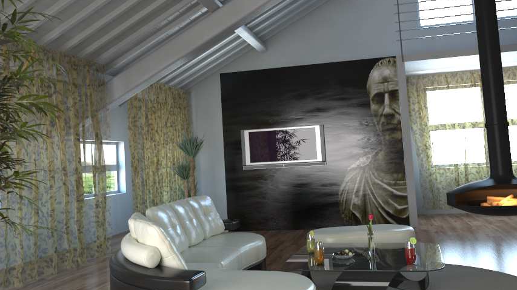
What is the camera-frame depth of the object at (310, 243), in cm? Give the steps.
Edge pixels: (310, 230), (310, 253)
Physical span parallel to the image plane ≈ 19.8 cm
Span in the image = 253 - 230 = 23 px
Focal length ≈ 540 px
Depth = focal length * physical span / span in the image = 540 * 19.8 / 23 = 464.9 cm
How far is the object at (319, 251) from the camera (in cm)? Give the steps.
Edge pixels: (318, 241), (319, 264)
Physical span parallel to the image plane ≈ 18.1 cm
Span in the image = sqrt((319 - 318)^2 + (264 - 241)^2) = 23 px
Depth = focal length * physical span / span in the image = 540 * 18.1 / 23 = 425.0 cm
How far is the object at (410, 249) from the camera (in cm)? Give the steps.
Edge pixels: (410, 237), (410, 264)
Physical span parallel to the image plane ≈ 20.1 cm
Span in the image = 264 - 237 = 27 px
Depth = focal length * physical span / span in the image = 540 * 20.1 / 27 = 402.0 cm
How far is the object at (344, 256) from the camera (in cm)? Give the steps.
Edge pixels: (332, 256), (353, 255)
Physical span parallel to the image plane ≈ 17.5 cm
Span in the image = sqrt((353 - 332)^2 + (256 - 255)^2) = 21 px
Depth = focal length * physical span / span in the image = 540 * 17.5 / 21 = 450.0 cm
